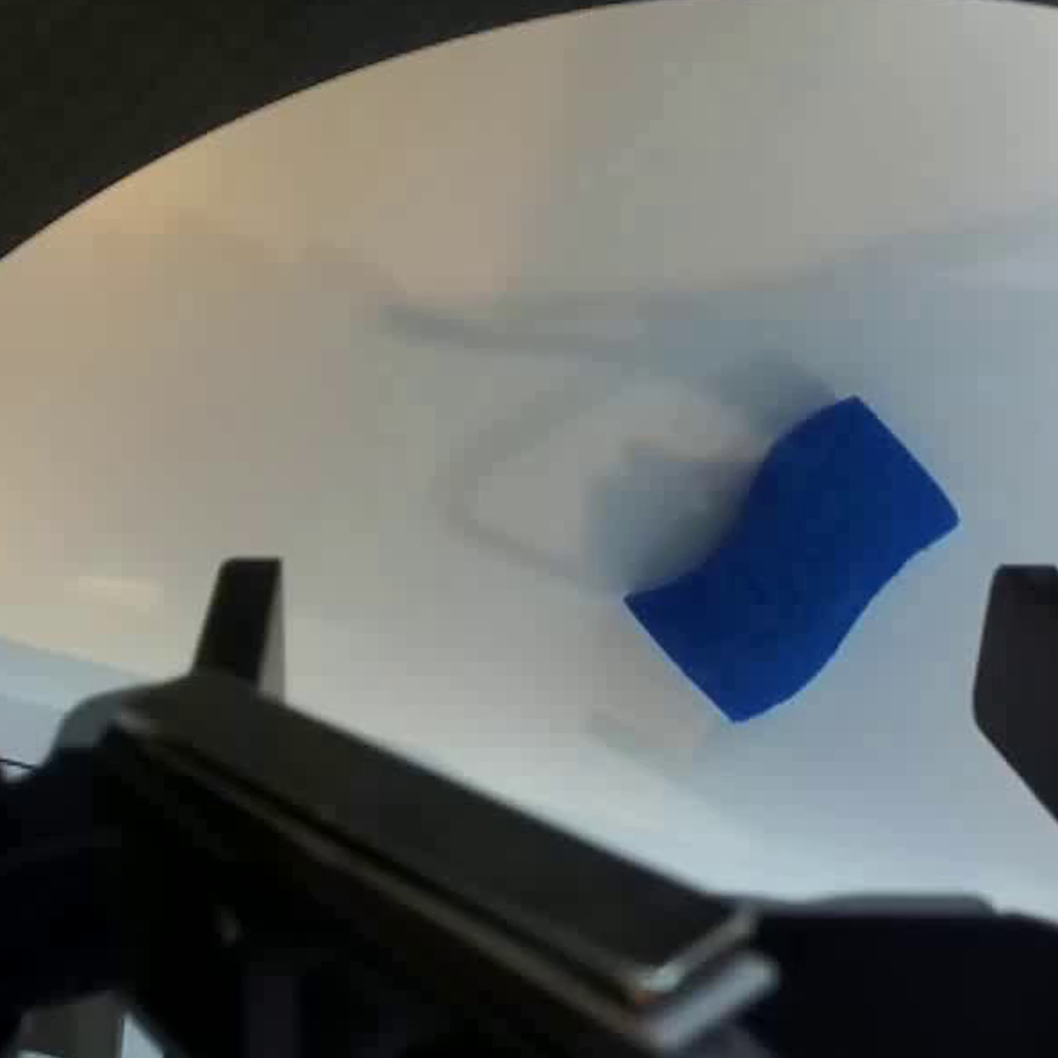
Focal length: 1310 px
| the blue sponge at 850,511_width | 56mm |
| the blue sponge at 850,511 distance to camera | 466mm |
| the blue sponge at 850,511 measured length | 113mm |
